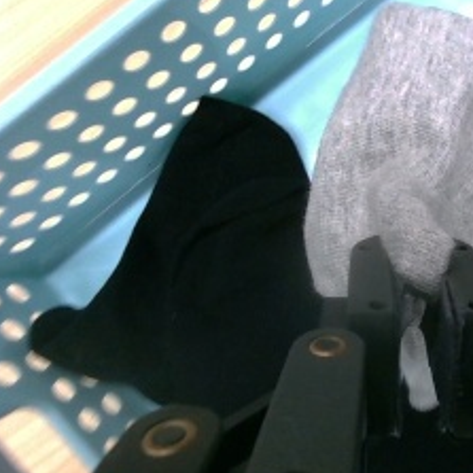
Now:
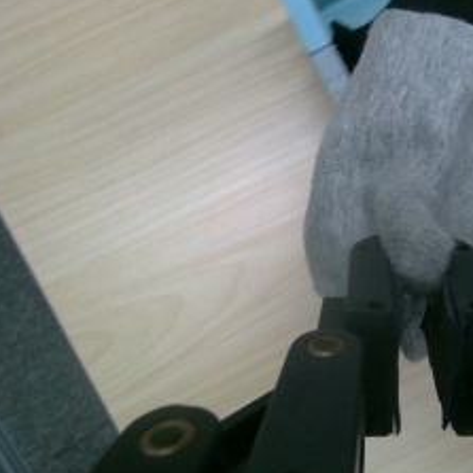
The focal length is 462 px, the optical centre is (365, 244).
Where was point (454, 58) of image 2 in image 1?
moved
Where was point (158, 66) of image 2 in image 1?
out of view
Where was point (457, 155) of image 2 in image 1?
moved
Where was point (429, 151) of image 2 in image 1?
moved
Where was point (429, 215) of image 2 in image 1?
moved
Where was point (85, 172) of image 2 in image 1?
out of view
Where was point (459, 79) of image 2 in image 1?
moved
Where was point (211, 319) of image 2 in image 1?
out of view
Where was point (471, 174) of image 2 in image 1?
moved
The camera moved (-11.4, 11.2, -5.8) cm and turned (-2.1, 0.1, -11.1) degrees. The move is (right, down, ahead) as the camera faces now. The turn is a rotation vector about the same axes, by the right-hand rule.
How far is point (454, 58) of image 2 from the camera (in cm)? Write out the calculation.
Match in image 1: it moved, so can't triangulate
Depth ≈ 11.2 cm
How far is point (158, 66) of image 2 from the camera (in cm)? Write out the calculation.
Match in image 1: out of view, so can't triangulate
Depth ≈ 26.6 cm
